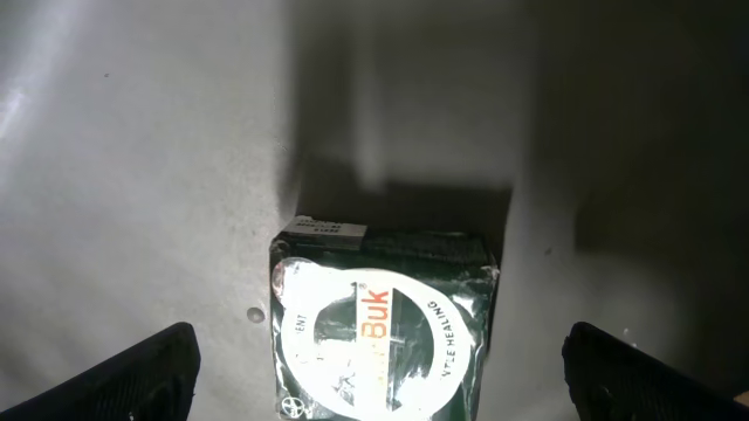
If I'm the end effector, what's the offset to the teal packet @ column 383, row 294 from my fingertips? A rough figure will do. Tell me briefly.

Approximately 0cm to the right, 1cm up and 1cm forward.

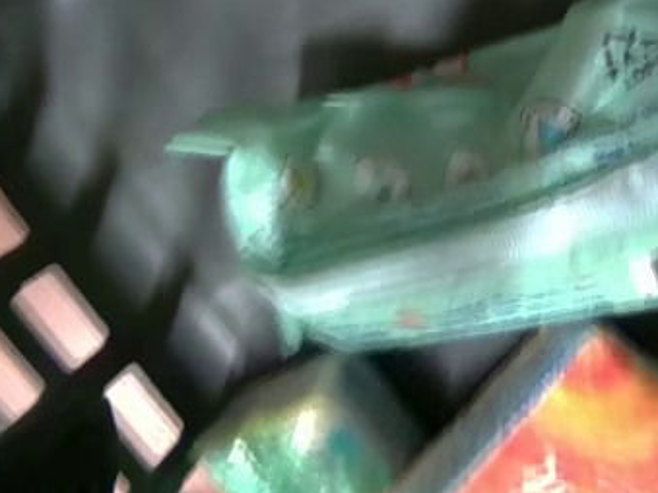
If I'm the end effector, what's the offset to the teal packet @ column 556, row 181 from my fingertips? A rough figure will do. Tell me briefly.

Approximately 3cm to the right, 3cm up and 2cm forward.

